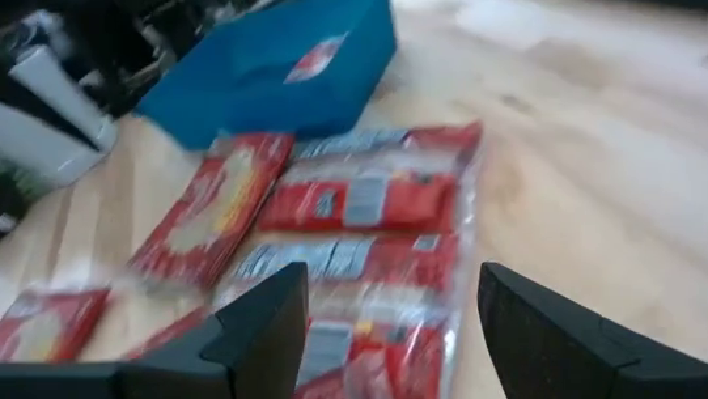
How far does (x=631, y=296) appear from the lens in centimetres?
19.4

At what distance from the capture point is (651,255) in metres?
0.20

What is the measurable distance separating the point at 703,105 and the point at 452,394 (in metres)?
0.23

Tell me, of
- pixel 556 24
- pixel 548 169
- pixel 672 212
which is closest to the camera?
pixel 672 212

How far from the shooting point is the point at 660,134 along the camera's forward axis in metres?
0.25

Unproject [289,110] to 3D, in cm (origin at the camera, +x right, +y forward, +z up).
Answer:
(-5.6, 37.3, 7.8)

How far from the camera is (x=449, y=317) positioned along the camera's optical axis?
0.20 meters

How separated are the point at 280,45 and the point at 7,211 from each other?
403 mm

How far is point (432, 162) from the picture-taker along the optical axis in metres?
0.28

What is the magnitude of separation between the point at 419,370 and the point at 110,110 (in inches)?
27.40

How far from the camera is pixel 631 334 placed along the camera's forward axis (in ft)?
0.22

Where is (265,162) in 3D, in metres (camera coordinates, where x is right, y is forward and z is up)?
(-0.075, 0.358, 0.031)

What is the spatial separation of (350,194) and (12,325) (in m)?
0.31

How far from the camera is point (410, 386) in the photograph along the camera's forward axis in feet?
0.60

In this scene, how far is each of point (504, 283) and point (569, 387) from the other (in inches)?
1.03

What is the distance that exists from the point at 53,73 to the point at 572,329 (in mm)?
644

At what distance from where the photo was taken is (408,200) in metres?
0.26

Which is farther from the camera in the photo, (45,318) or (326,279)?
(45,318)

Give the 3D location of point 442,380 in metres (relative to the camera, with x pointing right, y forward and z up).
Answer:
(0.039, 0.185, -0.080)

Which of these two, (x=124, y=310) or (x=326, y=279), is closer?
(x=326, y=279)

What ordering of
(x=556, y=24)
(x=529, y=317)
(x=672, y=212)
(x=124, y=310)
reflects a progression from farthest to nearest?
1. (x=556, y=24)
2. (x=124, y=310)
3. (x=672, y=212)
4. (x=529, y=317)

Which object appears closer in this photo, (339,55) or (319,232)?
(319,232)

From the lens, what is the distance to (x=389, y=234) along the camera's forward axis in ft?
0.86
